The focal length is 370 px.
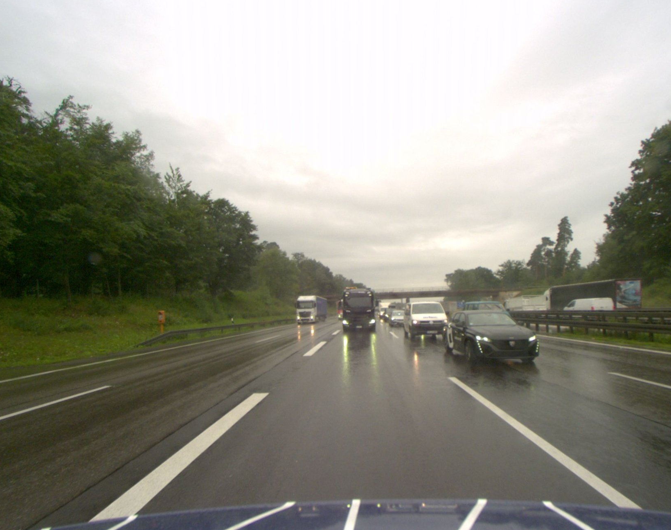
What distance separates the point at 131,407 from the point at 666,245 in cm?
6931

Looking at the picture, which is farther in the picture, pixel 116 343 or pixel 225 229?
pixel 225 229

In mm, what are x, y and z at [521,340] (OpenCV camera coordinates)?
(4865, 1989, 9284)

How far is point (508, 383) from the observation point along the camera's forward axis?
293 inches

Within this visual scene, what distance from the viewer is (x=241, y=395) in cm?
741

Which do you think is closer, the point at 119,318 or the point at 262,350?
the point at 262,350

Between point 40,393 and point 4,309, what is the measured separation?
1530 cm

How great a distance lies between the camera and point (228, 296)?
58.7 metres

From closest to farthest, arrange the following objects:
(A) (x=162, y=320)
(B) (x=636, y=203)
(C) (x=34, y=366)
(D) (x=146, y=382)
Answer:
(D) (x=146, y=382), (C) (x=34, y=366), (A) (x=162, y=320), (B) (x=636, y=203)

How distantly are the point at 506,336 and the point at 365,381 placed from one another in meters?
3.95

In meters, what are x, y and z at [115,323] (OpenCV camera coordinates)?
(-13.72, 3.84, 23.92)

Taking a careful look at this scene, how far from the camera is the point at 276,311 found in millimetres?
60123

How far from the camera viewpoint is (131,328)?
24.4 metres

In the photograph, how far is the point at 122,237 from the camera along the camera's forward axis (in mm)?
24877

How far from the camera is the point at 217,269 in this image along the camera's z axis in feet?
151

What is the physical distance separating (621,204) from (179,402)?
7299cm

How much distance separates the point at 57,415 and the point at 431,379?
7.26 meters

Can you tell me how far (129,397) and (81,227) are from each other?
19812mm

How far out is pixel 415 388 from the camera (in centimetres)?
736

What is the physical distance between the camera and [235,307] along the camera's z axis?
156 feet

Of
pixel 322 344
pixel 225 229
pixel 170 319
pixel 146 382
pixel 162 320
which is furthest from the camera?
pixel 225 229

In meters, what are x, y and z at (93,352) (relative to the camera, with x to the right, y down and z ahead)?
(-10.98, 4.11, 17.31)

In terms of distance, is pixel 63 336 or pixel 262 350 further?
pixel 63 336
